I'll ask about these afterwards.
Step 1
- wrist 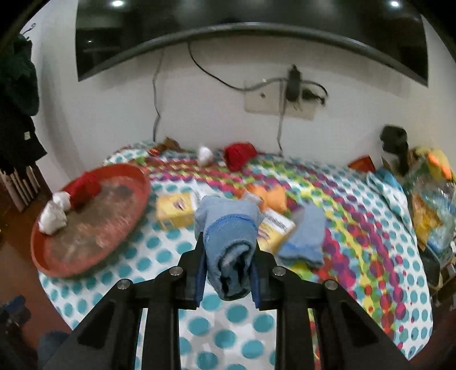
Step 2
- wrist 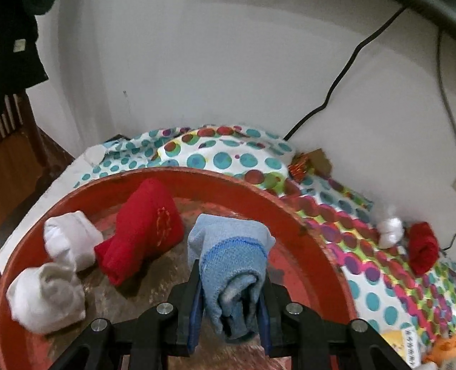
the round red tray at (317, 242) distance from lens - 7.7 inches
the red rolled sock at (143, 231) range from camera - 6.6 inches
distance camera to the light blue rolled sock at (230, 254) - 3.4 inches
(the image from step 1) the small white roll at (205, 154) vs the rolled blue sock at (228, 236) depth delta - 12.4 inches
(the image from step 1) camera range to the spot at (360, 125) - 13.0 inches
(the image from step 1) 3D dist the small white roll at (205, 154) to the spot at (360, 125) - 16.0 inches
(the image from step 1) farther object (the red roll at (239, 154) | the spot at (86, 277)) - the red roll at (239, 154)
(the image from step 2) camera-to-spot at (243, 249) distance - 3.5 inches
